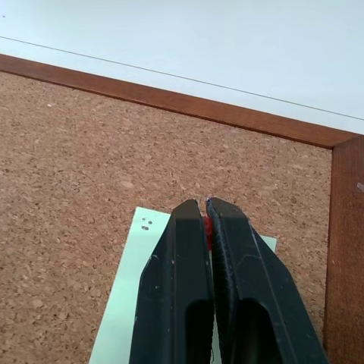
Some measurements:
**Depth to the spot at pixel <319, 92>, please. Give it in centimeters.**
22.6

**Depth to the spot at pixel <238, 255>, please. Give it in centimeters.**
6.8

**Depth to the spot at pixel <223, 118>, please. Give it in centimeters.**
18.1

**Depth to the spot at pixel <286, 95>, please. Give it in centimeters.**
22.3

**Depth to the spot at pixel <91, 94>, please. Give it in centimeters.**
19.7

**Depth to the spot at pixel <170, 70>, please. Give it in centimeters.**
24.3

